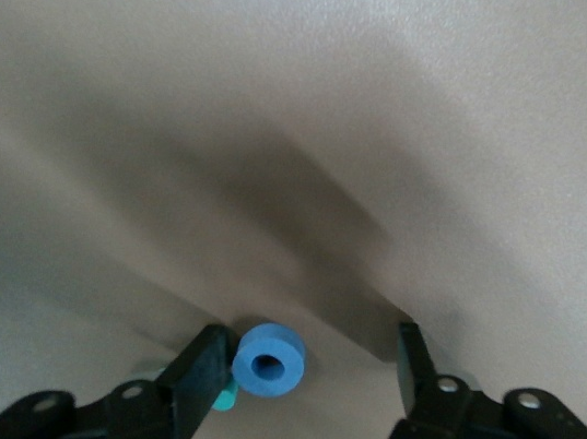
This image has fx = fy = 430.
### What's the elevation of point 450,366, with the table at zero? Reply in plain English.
Relative to the table, the height of point 450,366 is 0.0 inches.

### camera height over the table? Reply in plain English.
The camera is 5.0 inches above the table.

